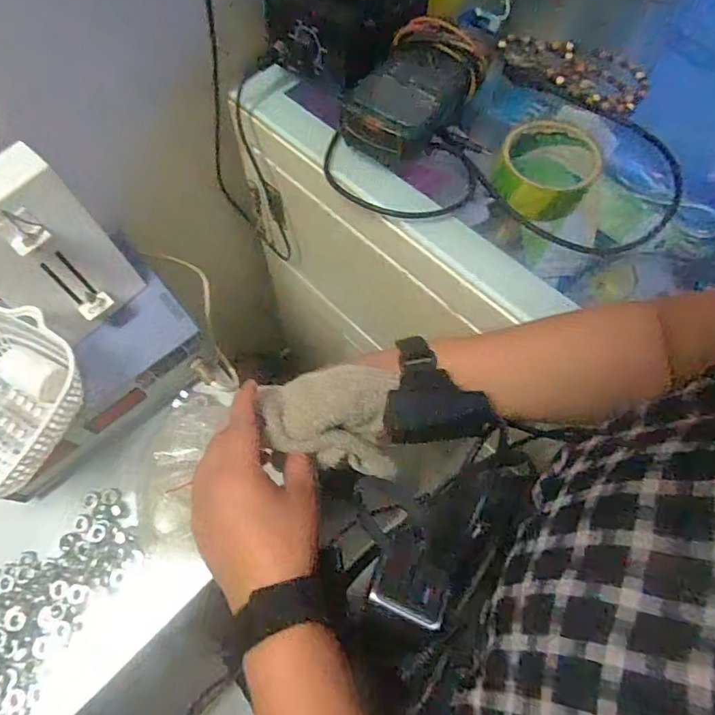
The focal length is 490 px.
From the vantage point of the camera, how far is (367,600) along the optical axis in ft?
1.074

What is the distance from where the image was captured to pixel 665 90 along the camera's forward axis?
0.719m

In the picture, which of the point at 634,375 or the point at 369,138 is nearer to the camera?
the point at 634,375

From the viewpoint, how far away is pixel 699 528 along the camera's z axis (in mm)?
218

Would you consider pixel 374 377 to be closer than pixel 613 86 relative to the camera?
Yes

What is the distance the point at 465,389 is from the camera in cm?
37.0

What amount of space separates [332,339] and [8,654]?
2.113ft

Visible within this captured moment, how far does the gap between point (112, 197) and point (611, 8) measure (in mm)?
760

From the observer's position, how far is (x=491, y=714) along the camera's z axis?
24.5 centimetres

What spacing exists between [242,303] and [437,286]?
1.568 ft

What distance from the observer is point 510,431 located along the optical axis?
0.353 metres

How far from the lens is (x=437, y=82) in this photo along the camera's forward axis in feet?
1.547

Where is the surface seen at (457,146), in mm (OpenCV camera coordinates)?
(97, -217, 495)

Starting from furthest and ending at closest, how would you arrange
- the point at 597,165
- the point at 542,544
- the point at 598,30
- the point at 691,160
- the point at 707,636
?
the point at 691,160
the point at 598,30
the point at 597,165
the point at 542,544
the point at 707,636

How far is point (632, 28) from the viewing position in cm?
65.4

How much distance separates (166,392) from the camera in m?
0.557

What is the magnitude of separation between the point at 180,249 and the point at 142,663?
2.016ft

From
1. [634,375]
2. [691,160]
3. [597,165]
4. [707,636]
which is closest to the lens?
[707,636]

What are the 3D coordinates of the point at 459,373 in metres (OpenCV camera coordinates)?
(0.072, 0.009, 0.377)

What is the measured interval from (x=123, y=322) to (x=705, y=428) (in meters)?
0.489

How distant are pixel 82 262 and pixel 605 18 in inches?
27.97

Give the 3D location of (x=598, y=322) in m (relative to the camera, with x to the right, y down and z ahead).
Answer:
(0.172, -0.029, 0.382)

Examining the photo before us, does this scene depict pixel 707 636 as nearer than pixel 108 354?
Yes
